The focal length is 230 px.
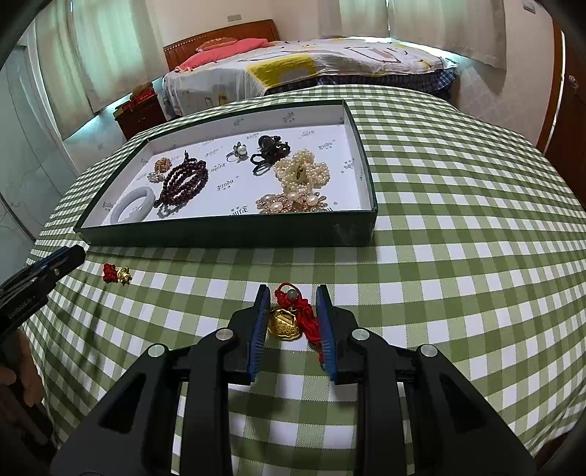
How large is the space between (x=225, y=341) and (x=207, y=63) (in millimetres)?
2222

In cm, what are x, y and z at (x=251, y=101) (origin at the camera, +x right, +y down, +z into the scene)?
(-9.5, -31.2, 45.2)

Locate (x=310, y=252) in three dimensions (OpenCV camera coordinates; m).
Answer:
(0.012, 0.011, 0.158)

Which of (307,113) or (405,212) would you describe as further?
(307,113)

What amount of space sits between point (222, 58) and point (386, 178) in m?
2.117

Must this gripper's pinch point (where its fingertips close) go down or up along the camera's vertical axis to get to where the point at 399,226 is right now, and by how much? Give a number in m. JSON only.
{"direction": "up", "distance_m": 0.044}

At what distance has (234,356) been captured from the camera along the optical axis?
0.222 ft

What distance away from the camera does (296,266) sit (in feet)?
0.499

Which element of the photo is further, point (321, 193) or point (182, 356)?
point (321, 193)

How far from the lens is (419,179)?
191mm

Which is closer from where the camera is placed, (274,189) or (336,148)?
(274,189)

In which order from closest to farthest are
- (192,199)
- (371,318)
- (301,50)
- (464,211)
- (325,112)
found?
(371,318), (464,211), (192,199), (325,112), (301,50)

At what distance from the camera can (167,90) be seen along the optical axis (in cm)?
156.7

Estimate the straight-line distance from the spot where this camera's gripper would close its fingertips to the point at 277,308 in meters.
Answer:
0.012

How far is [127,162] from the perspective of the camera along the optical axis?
0.274 meters

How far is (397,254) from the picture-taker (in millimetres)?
145

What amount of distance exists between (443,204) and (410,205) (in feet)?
0.113

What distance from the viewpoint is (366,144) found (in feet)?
0.789

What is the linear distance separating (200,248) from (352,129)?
188 mm

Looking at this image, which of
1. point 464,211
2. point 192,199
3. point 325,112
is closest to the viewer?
point 464,211

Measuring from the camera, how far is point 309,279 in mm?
144

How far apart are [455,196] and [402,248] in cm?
9.1

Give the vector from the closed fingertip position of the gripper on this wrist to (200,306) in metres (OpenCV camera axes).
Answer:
(-0.064, 0.012, 0.012)

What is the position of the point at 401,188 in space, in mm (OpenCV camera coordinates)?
(99, -44, 186)

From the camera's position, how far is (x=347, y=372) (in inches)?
2.41

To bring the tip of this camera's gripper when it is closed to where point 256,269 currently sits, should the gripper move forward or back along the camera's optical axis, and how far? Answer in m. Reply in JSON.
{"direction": "forward", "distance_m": 0.026}

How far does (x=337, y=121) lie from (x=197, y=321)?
0.282 meters
